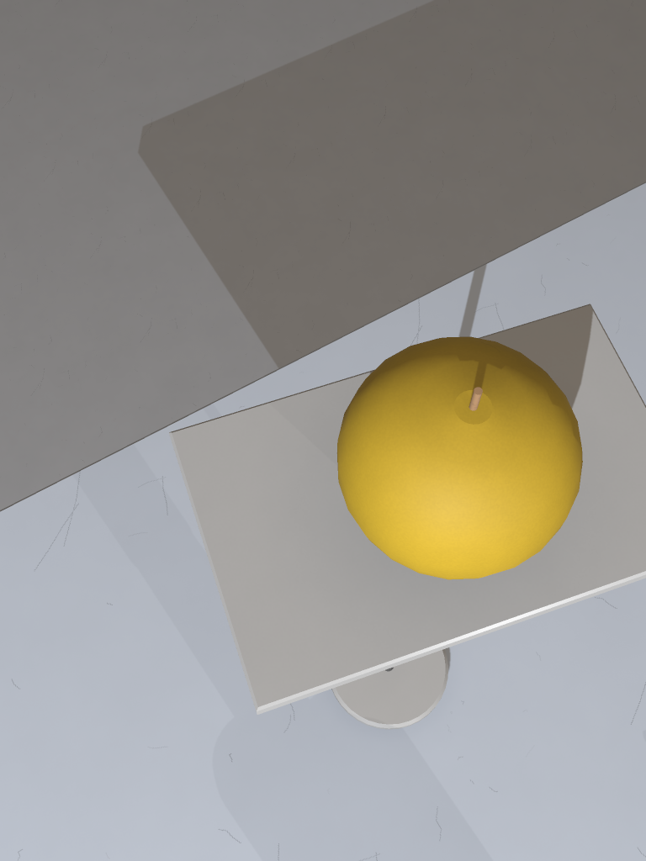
The distance between the lens and the surface at <412, 268> is 1630 millimetres.
Comparing the surface at <202, 72> and the surface at <480, 327>, the more distant object is the surface at <202, 72>.
distance from the surface at <412, 268> to the surface at <613, 441> is roughly 1285 millimetres
From where the picture was taken, the surface at <538, 378> is about 310 millimetres away.
Seen from the camera, the surface at <364, 692> lies at a depth of 619 millimetres.
The depth of the surface at <341, 39> is 1845 millimetres.
The camera is separated from the surface at <613, 441> by 373 millimetres.
